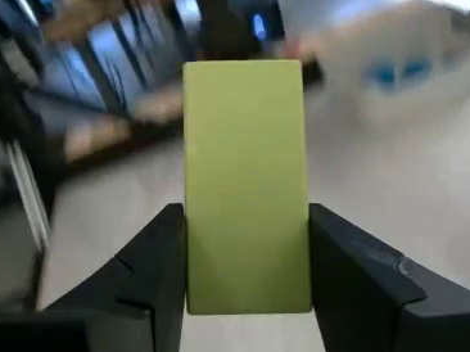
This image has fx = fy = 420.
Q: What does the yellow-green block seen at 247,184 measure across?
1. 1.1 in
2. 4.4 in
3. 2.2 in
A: 1
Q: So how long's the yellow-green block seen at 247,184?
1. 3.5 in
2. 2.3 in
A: 2
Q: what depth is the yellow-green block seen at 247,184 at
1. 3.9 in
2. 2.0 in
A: 1
